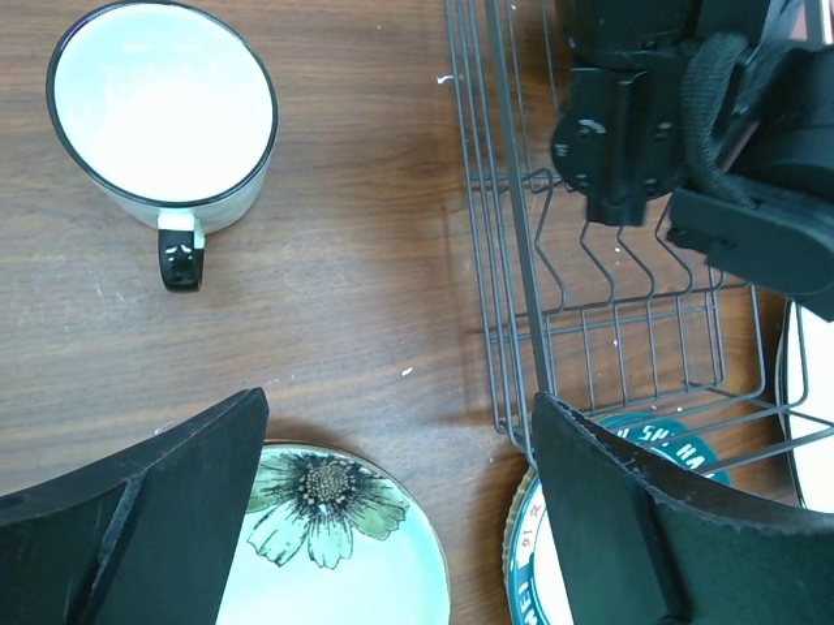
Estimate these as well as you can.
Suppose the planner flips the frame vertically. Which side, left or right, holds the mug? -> Left
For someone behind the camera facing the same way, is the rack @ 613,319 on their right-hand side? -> Yes
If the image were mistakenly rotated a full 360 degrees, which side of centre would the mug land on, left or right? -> Left
